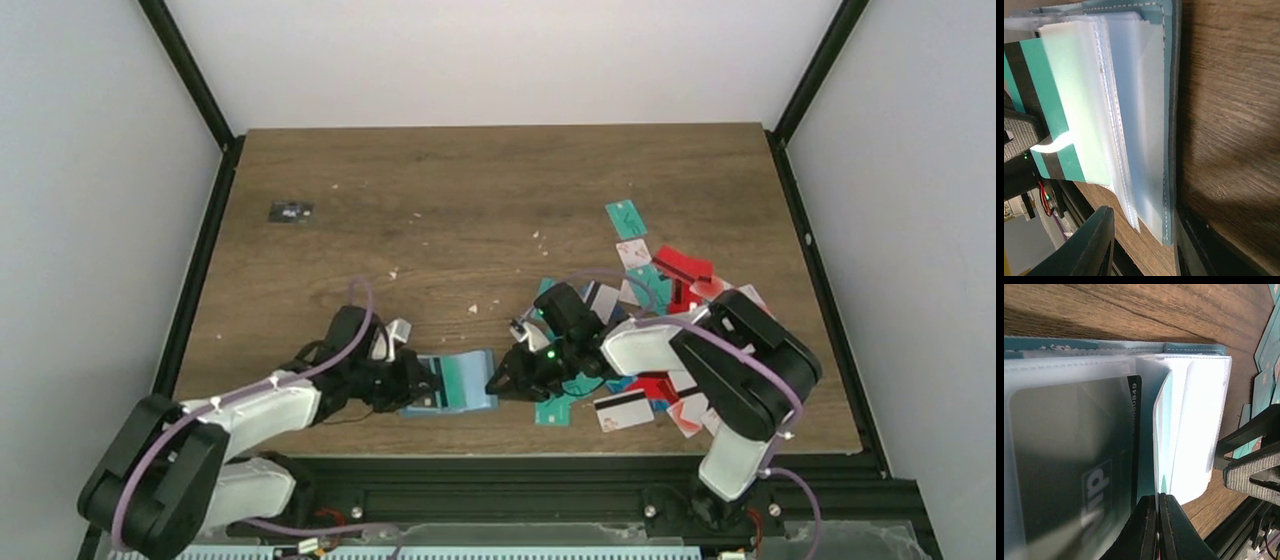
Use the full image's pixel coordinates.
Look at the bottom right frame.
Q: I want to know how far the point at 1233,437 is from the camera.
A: 0.175 metres.
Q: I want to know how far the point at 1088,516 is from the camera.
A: 0.095 metres.
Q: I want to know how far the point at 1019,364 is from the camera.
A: 0.066 metres.
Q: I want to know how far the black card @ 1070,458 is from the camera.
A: 0.082 metres.
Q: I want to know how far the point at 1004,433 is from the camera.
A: 0.064 metres.
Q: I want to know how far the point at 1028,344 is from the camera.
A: 0.072 metres.
